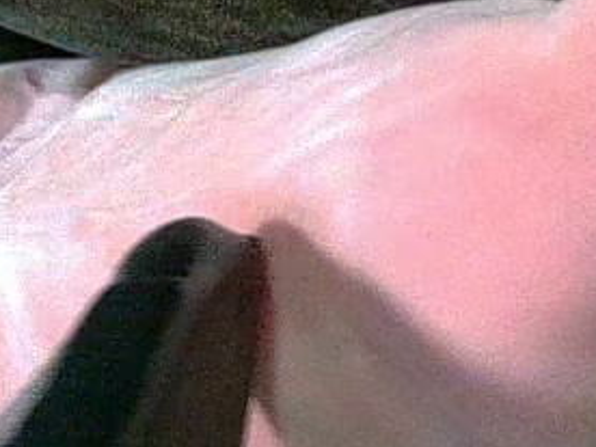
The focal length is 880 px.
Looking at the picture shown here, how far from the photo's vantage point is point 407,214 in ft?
0.317

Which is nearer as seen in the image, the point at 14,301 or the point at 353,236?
the point at 353,236

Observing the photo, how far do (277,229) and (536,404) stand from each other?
0.126 ft

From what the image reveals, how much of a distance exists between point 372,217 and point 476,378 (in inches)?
0.85

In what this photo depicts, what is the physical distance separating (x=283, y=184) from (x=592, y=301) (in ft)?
0.144

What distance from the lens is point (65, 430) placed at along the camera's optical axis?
7.1 centimetres

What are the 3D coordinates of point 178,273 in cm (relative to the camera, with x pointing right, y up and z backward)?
(-1.1, -0.5, -8.8)

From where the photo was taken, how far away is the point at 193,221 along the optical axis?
100 millimetres

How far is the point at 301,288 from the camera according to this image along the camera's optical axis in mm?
106

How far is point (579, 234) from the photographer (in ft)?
0.275

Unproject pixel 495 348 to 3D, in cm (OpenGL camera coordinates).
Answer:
(2.1, -1.3, -9.0)

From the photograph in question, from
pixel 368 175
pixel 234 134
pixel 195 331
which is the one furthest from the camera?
pixel 234 134

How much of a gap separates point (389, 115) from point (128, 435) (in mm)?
51

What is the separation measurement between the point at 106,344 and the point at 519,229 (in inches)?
1.60

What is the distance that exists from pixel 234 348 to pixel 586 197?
39mm

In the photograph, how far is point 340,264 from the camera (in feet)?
0.334

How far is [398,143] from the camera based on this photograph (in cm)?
10.1

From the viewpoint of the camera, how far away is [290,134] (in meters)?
0.120

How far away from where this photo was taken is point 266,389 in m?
0.110

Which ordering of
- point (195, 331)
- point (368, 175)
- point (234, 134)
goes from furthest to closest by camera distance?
point (234, 134), point (368, 175), point (195, 331)

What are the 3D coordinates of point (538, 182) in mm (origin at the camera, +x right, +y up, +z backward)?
(25, 4, -87)

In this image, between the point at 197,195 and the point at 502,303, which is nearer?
the point at 502,303

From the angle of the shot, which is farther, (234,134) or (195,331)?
(234,134)
